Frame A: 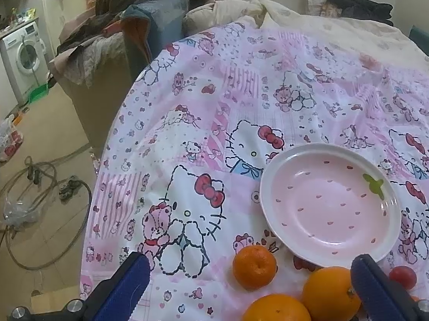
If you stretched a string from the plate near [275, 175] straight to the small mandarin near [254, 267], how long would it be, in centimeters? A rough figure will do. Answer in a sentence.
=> As the crow flies, the plate near [275, 175] to the small mandarin near [254, 267] is 14 cm.
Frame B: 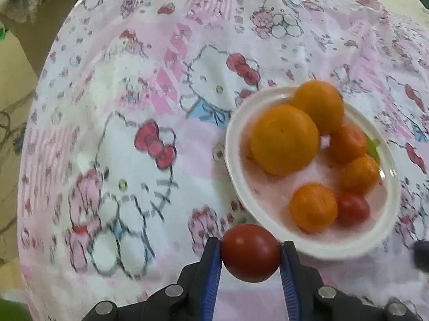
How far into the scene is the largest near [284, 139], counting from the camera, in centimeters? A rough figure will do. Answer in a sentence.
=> The distance from the camera to the largest near [284, 139] is 19 cm.
